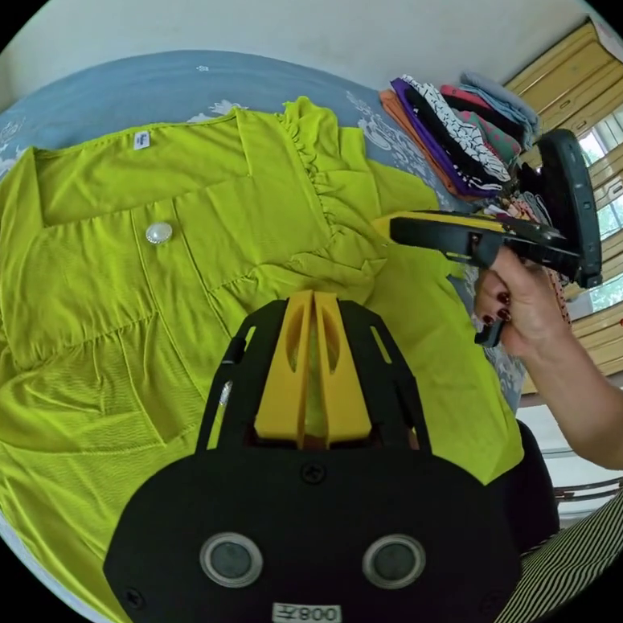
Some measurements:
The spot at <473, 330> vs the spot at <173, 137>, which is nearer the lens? the spot at <173, 137>
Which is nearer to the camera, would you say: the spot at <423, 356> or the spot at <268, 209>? the spot at <268, 209>
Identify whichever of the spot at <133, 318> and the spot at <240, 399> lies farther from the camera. the spot at <133, 318>
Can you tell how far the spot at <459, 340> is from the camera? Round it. around 0.33 metres
